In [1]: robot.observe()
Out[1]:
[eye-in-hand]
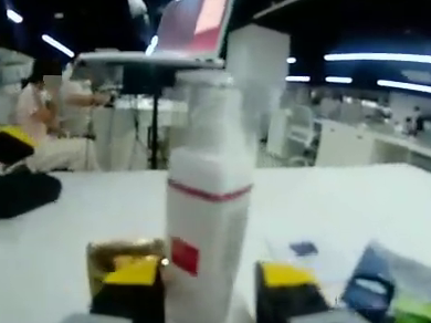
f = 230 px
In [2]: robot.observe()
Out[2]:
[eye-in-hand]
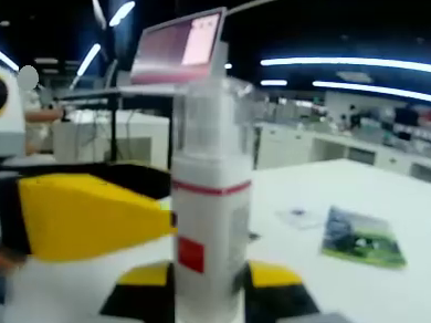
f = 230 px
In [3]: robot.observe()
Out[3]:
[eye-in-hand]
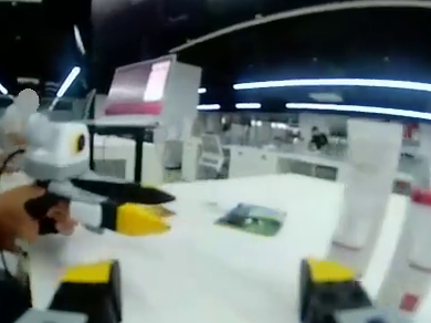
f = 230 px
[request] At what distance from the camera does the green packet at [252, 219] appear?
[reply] approx. 17.4 inches
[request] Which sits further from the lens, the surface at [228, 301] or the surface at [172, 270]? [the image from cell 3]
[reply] the surface at [172, 270]
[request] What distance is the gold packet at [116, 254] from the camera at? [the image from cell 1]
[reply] approx. 6.0 inches
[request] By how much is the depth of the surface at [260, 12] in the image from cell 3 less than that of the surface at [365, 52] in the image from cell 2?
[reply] 30.5 inches
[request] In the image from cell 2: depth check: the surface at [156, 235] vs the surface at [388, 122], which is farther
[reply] the surface at [388, 122]
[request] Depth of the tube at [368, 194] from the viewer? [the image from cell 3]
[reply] approx. 7.3 inches
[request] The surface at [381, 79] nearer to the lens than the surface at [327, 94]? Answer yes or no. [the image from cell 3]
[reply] yes
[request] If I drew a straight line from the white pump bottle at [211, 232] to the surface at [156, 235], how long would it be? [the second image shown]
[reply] approx. 1.0 inches
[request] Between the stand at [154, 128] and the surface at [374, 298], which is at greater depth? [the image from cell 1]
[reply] the stand at [154, 128]
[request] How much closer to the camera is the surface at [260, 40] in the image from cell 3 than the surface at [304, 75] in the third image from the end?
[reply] 39.8 inches
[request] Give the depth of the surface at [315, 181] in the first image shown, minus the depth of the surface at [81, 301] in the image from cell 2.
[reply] 9.1 inches
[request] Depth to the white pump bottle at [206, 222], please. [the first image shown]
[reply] approx. 3.1 inches
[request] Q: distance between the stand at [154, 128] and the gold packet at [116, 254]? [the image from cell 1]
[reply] approx. 52.8 inches
